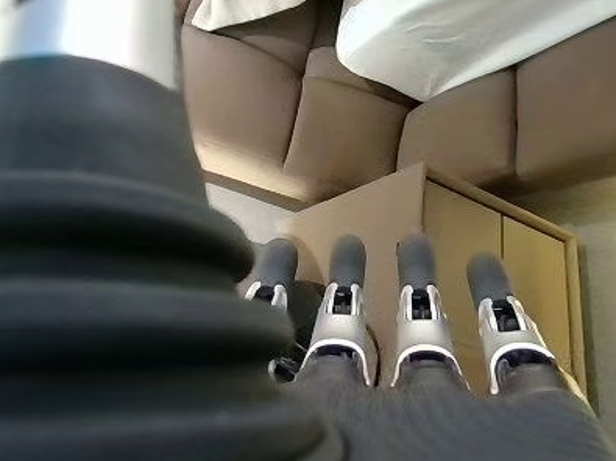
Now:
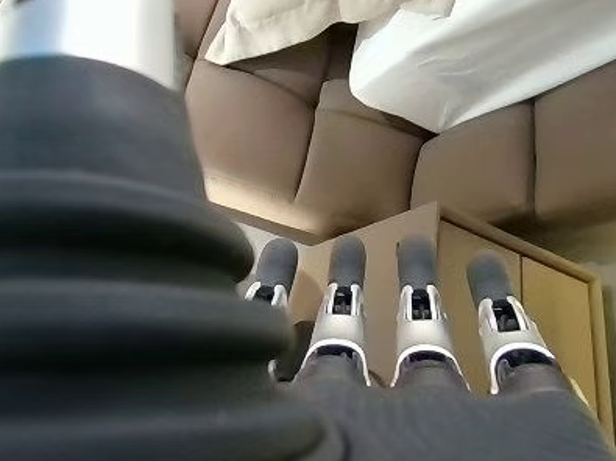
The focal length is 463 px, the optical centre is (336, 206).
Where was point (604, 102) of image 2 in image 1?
[583, 66]
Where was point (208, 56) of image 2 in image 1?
[194, 22]
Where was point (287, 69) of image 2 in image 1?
[275, 35]
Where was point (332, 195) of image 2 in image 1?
[320, 162]
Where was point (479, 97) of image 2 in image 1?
[464, 64]
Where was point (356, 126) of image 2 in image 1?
[343, 94]
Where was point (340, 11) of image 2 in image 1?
out of view
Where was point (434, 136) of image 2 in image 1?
[419, 104]
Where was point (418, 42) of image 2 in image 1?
[404, 9]
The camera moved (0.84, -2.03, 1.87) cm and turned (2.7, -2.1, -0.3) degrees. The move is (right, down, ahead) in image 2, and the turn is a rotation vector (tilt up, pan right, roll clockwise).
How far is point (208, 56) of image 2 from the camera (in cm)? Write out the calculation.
Match in image 1: (194, 22)
Lens distortion: small
Corrected for the turn = (194, 22) rotated by (-2.7, 2.1, 0.3) degrees = (216, 48)
Parallax in x = 216 - 208 = 8 px, too small to triangulate
Depth by eye ≈ 75.0 cm
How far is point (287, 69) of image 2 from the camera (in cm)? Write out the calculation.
Match in image 1: (275, 35)
Lens distortion: small
Corrected for the turn = (275, 35) rotated by (-2.7, 2.1, 0.3) degrees = (294, 60)
Parallax in y = 60 - 69 = -9 px, too small to triangulate
Depth by eye ≈ 79.6 cm
